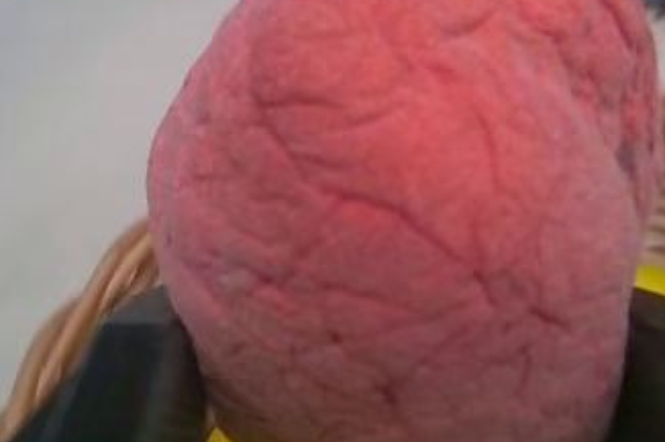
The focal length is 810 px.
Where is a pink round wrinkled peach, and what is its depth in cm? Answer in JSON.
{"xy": [404, 170], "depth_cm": 6.8}
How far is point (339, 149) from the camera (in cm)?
6.9
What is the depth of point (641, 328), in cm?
7.9
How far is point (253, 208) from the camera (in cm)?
7.3
